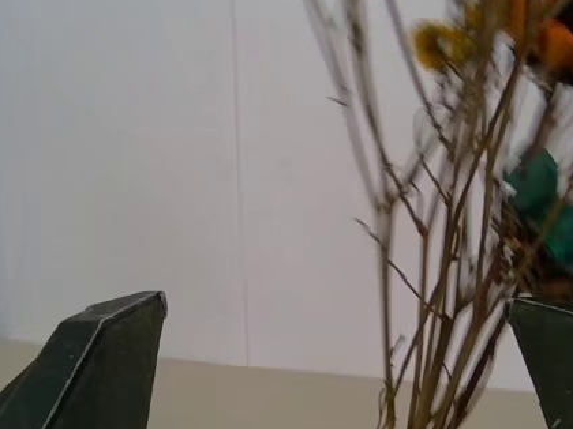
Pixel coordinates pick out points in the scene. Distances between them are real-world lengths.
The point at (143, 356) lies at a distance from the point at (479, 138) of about 12.5 cm.
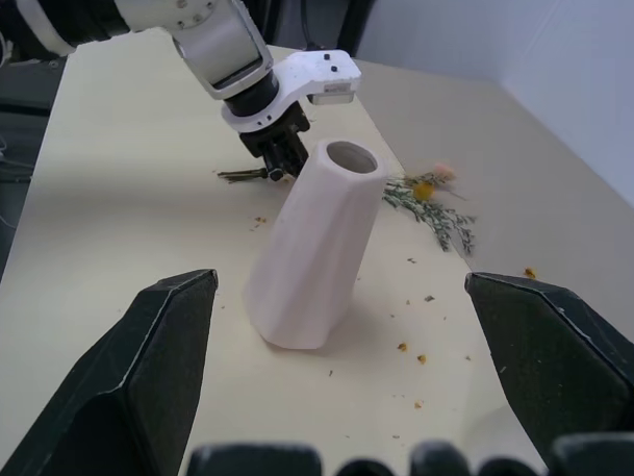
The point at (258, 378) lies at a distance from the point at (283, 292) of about 6.7 cm.
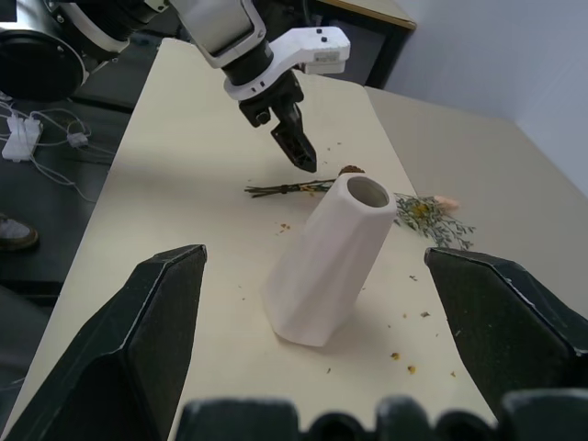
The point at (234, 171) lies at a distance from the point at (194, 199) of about 7.4 cm.
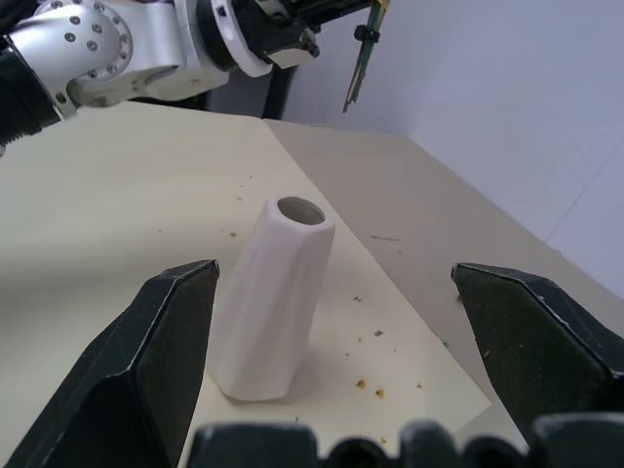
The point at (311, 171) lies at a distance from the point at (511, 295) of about 56.3 cm.
